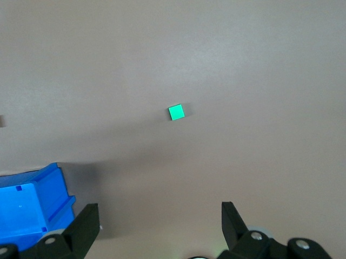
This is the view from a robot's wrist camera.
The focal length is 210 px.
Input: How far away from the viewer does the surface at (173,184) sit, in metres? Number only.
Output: 0.642
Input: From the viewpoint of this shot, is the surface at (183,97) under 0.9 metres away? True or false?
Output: True
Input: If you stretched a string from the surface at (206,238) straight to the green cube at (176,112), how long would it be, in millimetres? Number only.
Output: 431
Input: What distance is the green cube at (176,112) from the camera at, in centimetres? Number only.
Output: 56.7
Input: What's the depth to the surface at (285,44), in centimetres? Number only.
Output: 55.1
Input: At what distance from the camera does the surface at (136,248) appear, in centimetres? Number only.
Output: 69.4
